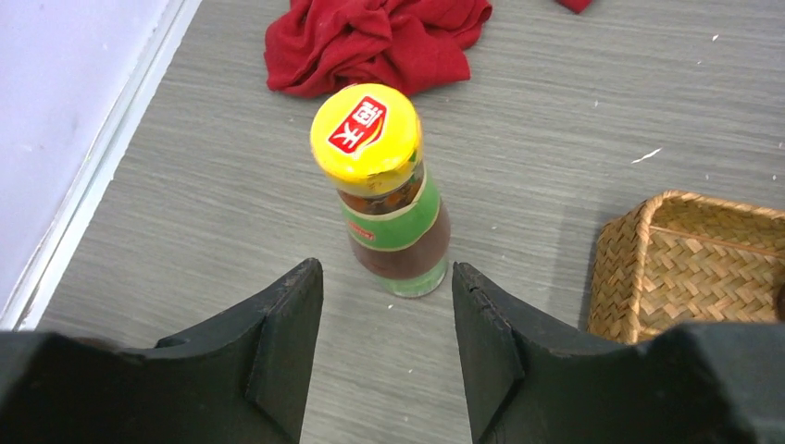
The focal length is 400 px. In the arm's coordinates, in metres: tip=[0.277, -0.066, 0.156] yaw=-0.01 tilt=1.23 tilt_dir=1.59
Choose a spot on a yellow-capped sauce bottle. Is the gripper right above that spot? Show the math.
Yellow-capped sauce bottle: pixel (389, 208)
Going straight down, the gripper lands at: (406, 319)
Offset right in the picture ≈ 0.003 m
Offset up in the picture ≈ 0.019 m
Picture right, in the arm's axes = (cos(yaw), sin(yaw)) = (cos(-0.01), sin(-0.01)) = (1.000, -0.010)
Picture up, in the arm's axes = (-sin(yaw), cos(yaw)) = (0.010, 1.000)
Move = offset right × picture right + offset up × picture up = 0.003 × (1.000, -0.010) + 0.019 × (0.010, 1.000) = (0.003, 0.019) m
New position = tip + move = (0.277, -0.066) + (0.003, 0.019) = (0.280, -0.047) m
Distance to move = √(0.003² + 0.019²) = 0.019 m
Lined up (within 0.02 m)? 0.019 < 0.02, so yes
